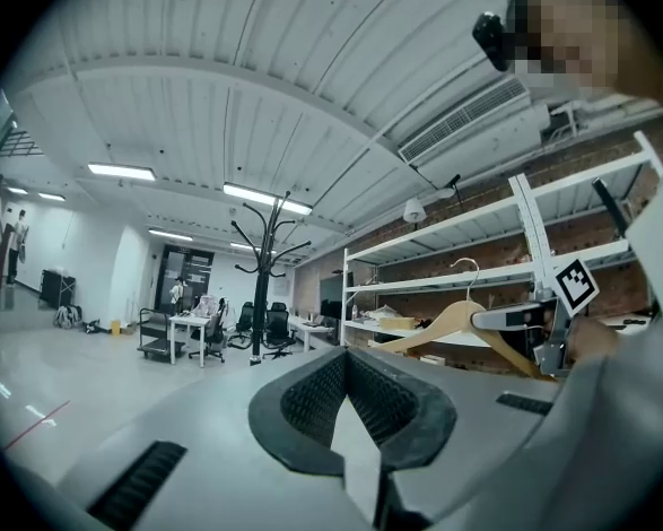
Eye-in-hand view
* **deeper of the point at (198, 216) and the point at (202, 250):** the point at (202, 250)
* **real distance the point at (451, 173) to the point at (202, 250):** 6.72 m
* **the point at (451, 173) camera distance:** 1.43 m
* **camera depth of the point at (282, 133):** 1.52 m
